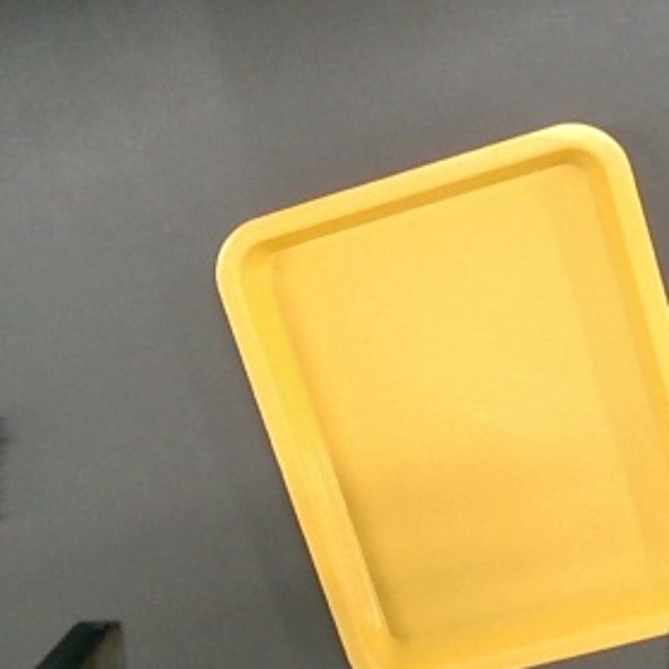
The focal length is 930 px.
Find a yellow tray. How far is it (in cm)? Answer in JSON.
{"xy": [451, 324], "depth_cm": 60.7}
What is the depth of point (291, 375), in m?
0.613
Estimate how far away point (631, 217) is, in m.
0.560
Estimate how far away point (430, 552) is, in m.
0.638
